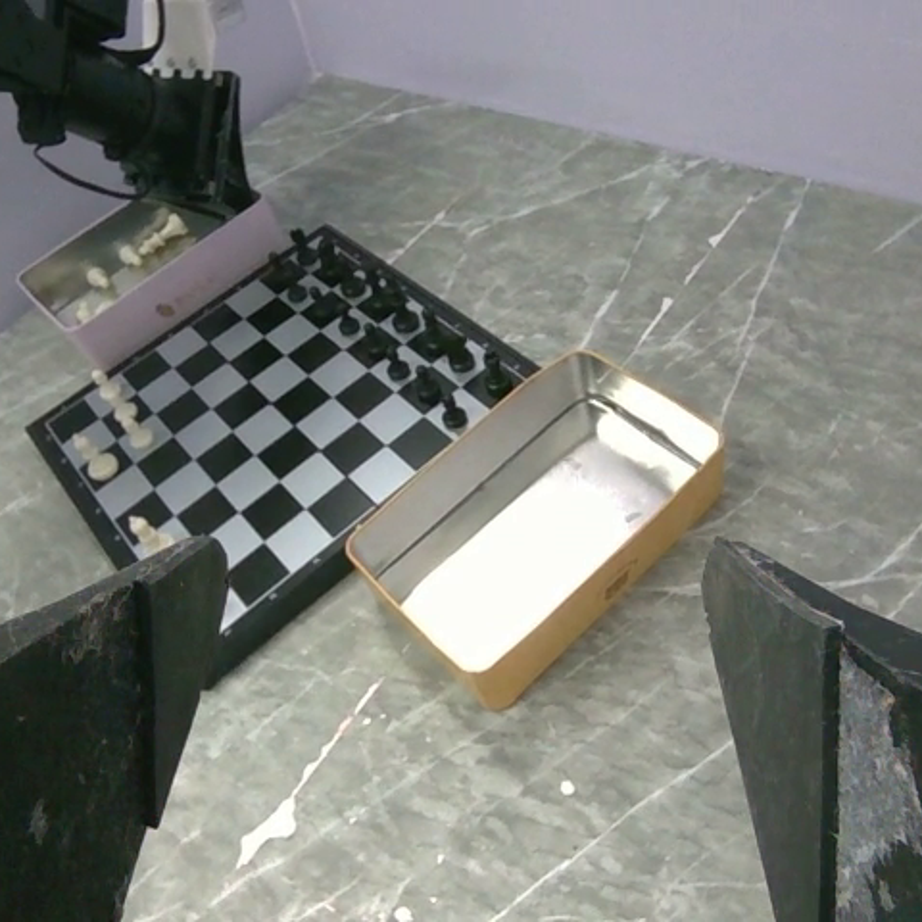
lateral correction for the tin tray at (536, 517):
Right
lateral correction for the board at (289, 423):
Left
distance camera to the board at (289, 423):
56.1 cm
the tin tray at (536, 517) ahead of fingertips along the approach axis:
20.9 cm
